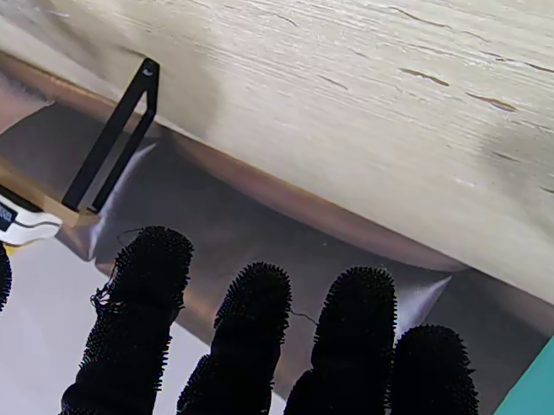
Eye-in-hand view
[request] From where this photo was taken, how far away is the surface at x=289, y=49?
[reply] 27.9 cm
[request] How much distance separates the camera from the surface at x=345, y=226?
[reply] 53.9 cm
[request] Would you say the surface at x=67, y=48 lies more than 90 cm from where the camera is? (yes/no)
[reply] no
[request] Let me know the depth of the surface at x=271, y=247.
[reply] 56.2 cm
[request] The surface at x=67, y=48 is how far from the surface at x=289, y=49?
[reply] 39.1 cm
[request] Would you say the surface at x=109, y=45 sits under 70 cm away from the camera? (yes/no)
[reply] yes
